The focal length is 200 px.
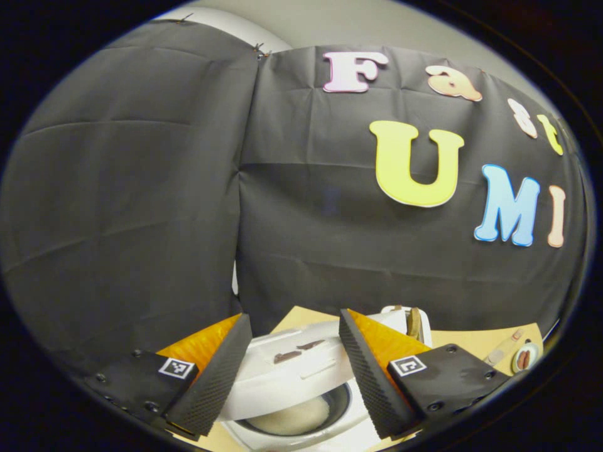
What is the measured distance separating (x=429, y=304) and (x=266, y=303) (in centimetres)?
71.7

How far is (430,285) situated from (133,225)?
3.450ft

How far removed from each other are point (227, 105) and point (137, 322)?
1073mm

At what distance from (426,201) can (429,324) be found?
0.571m

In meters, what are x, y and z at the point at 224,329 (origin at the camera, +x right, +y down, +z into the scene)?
(-0.052, 0.080, 0.113)

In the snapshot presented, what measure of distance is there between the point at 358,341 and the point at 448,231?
659 millimetres

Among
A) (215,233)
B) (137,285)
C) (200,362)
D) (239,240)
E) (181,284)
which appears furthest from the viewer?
(239,240)

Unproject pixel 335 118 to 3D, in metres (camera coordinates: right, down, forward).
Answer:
(0.135, -0.463, 0.652)

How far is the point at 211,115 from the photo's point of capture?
636 millimetres

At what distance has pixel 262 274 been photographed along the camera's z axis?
2.758 ft

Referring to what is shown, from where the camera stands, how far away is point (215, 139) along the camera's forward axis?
693 mm

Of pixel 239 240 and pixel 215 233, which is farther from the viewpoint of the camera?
pixel 239 240

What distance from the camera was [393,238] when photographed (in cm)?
63.2

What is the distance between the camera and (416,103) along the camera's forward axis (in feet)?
1.717

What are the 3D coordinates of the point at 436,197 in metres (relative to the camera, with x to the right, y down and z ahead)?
(0.449, -0.109, 0.549)

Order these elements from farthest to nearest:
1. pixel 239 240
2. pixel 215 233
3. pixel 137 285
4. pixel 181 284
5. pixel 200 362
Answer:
pixel 239 240
pixel 215 233
pixel 181 284
pixel 137 285
pixel 200 362

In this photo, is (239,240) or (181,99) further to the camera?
(239,240)

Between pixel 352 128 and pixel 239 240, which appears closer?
pixel 352 128

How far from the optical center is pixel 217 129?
0.680m

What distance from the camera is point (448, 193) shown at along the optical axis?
53.1cm

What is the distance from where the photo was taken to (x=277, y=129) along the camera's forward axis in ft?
2.446

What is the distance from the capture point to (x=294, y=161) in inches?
28.73

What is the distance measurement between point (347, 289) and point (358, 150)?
0.577 meters
